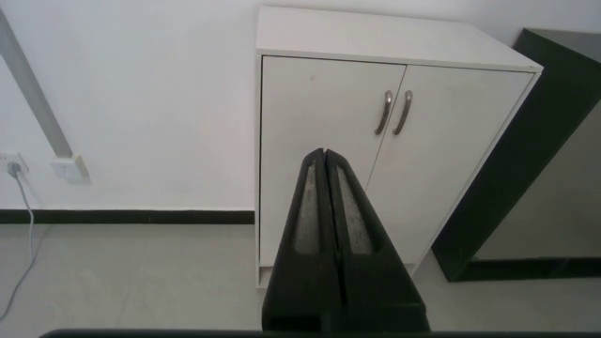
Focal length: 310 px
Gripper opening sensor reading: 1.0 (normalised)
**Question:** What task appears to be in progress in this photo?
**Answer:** Possibly approaching a cabinet

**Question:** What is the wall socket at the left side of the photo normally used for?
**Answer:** It is normally used to supply electricity to devices that are plugged into it.

**Question:** Which of the point at column 477, row 149 and the white cabinet at pixel column 394, row 56 is the camera farther from? Answer in JSON.
**Answer:** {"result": "point at column 477, row 149"}

**Question:** What distance is the point at column 291, row 177 from the camera at? Give it in centimetres. Answer in JSON.
**Answer:** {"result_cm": 63.9}

**Question:** When you look at this picture and think about how far things are from the camera, which would you say is nearer, the point at column 487, row 115 or the point at column 254, row 319? Answer in JSON.
**Answer:** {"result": "point at column 487, row 115"}

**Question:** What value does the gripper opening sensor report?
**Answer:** The gripper opening sensor reports a normalised value of 1.0.

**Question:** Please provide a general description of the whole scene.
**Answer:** A white cabinet with two closed doors and two curved handles stands against a white wall with a dark baseboard. A cable is plugged into a wall socket on the left, and a dark-framed object with a grey surface is visible on the right. Dark gripper fingers extend into the view from the bottom, above a pale floor.

